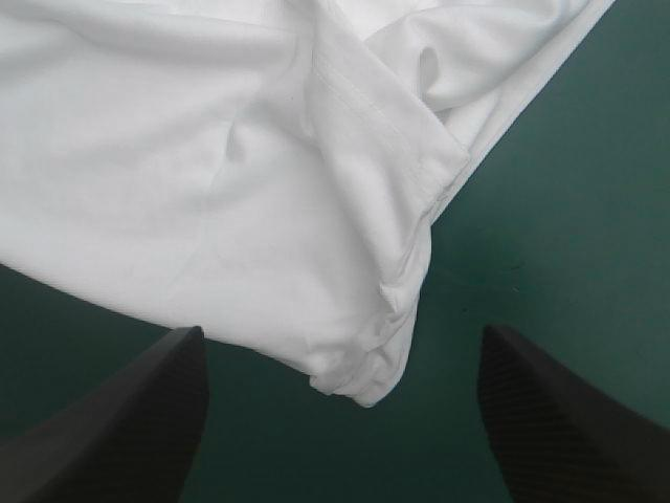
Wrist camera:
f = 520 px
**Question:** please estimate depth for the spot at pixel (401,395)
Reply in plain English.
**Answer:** The camera sees the spot at pixel (401,395) at a depth of 25.9 cm.

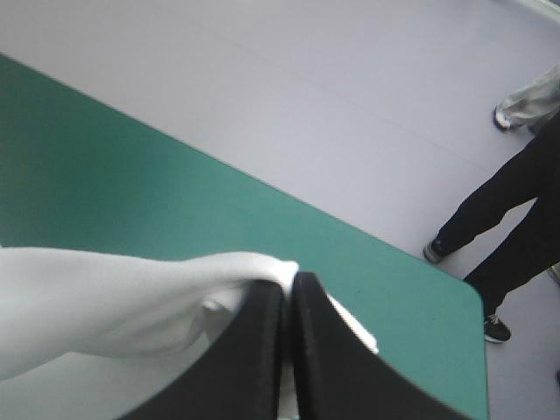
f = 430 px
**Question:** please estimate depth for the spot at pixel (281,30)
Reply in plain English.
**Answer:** The camera sees the spot at pixel (281,30) at a depth of 256.7 cm.

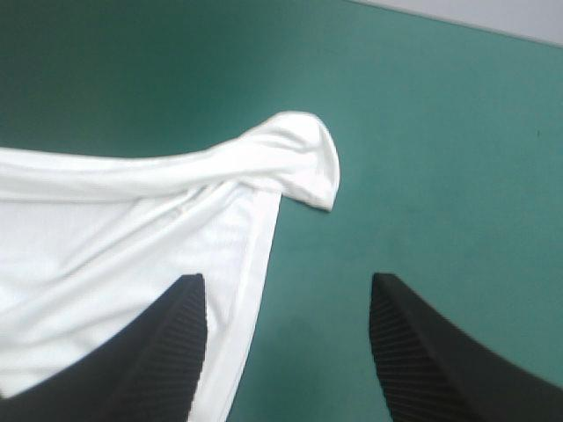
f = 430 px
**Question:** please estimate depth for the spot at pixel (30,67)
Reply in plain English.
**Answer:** The camera sees the spot at pixel (30,67) at a depth of 45.2 cm.

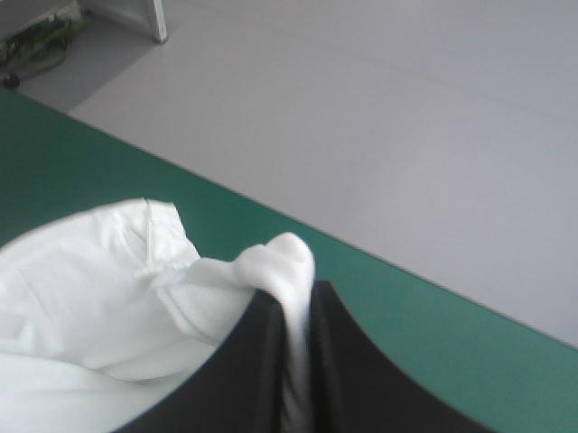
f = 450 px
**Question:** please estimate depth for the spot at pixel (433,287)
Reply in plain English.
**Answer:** The camera sees the spot at pixel (433,287) at a depth of 56.1 cm.

